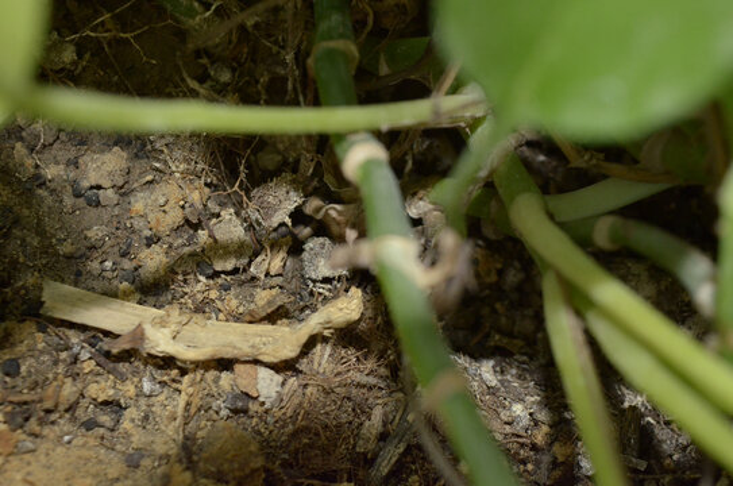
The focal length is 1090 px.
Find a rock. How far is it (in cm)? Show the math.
Position in the image: (274, 204)
Edge pixels: (255, 228), (294, 176)
Size in pixels = sqrt((294 - 255)^2 + (228 - 176)^2) = 65 px
Physical size ≈ 1.9 cm
Distance = focal length * physical size / size in pixels = 1090 * 1.9 / 65 = 31.9 cm
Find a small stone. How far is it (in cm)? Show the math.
Position in the image: (228, 243)
Edge pixels: (227, 270), (231, 211)
Size in pixels = sqrt((231 - 227)^2 + (270 - 211)^2) = 59 px
Physical size ≈ 1.7 cm
Distance = focal length * physical size / size in pixels = 1090 * 1.7 / 59 = 31.4 cm
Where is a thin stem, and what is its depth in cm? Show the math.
Position in the image: (236, 115)
Edge pixels: (18, 107), (479, 115)
Size in pixels = sqrt((479 - 18)^2 + (115 - 107)^2) = 461 px
Physical size ≈ 8.8 cm
Distance = focal length * physical size / size in pixels = 1090 * 8.8 / 461 = 20.8 cm
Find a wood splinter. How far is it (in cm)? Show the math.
Position in the image: (195, 327)
Edge pixels: (41, 311), (357, 319)
Size in pixels = sqrt((357 - 41)^2 + (319 - 311)^2) = 316 px
Physical size ≈ 8.3 cm
Distance = focal length * physical size / size in pixels = 1090 * 8.3 / 316 = 28.6 cm
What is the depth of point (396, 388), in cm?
29.8
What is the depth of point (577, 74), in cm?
19.2
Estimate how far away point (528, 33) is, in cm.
19.4
